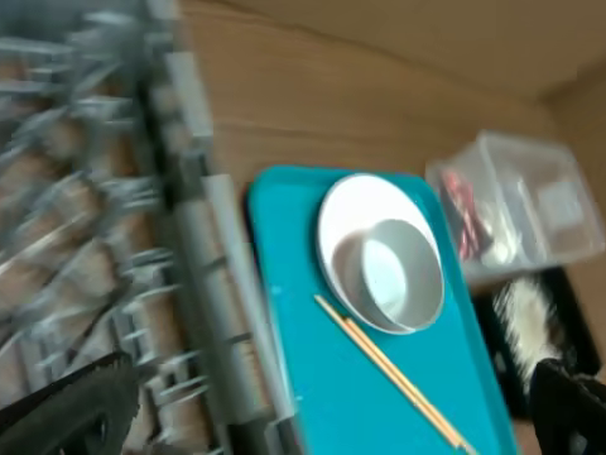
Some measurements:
Query: How far ahead of the fingertips, along the gripper's axis, is the teal tray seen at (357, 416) (centimetres)? Round it. Just the number.
Result: 20
Query: How far ahead of the fingertips, along the gripper's axis, is the wooden chopstick seen at (347, 324) (centimetres)? Round it. Just the number.
Result: 26
Query: Is the wooden chopstick seen at (347, 324) leftwards compared to the claw? Reply YES or NO.
Result: NO
Query: Please give the horizontal and the vertical move that line up the jaws with the teal tray. Measure in centimetres. Round it.
Result: right 2, down 26
